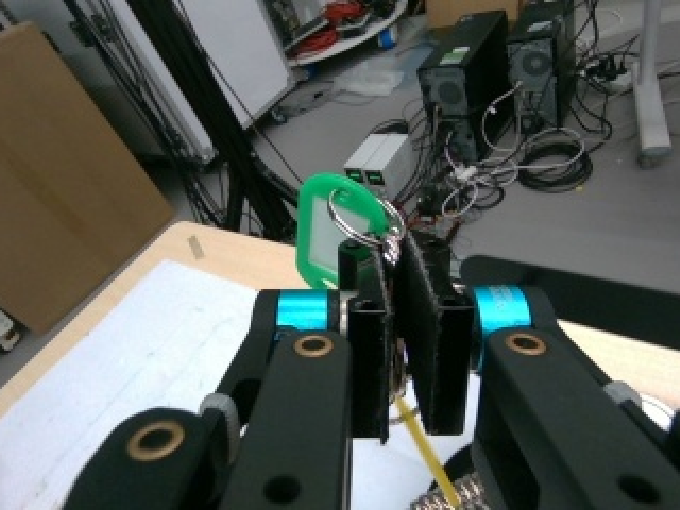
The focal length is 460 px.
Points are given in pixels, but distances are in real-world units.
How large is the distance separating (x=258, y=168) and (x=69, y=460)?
3.676ft

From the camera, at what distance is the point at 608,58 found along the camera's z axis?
168.2 cm

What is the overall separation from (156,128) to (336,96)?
1.407 meters

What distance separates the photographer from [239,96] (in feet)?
7.159

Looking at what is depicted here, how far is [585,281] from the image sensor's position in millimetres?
150

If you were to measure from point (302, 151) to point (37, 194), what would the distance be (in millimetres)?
1047

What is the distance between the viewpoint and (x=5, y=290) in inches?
64.13

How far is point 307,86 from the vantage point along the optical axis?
2.589 m

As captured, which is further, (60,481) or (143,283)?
(143,283)

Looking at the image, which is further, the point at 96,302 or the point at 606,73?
the point at 606,73

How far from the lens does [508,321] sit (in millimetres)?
82

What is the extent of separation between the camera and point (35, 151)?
1.596 m

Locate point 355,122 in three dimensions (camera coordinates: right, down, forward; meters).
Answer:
(0.073, -0.609, 2.119)

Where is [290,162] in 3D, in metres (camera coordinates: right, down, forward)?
(-0.222, -0.411, 2.058)

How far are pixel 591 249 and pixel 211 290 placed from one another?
1.037 metres

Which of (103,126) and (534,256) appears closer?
(534,256)

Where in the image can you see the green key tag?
(334,232)

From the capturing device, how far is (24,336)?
5.884 feet
